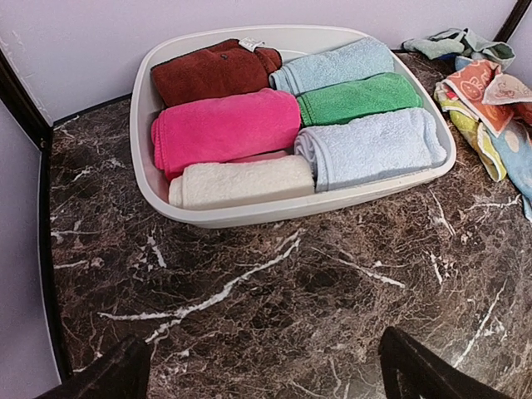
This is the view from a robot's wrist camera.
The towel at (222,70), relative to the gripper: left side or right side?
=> left
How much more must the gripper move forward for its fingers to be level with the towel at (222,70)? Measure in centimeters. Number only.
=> 29.3
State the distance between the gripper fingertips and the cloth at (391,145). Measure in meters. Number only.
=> 0.243
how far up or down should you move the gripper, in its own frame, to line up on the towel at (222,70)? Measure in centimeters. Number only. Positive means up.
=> 10.1
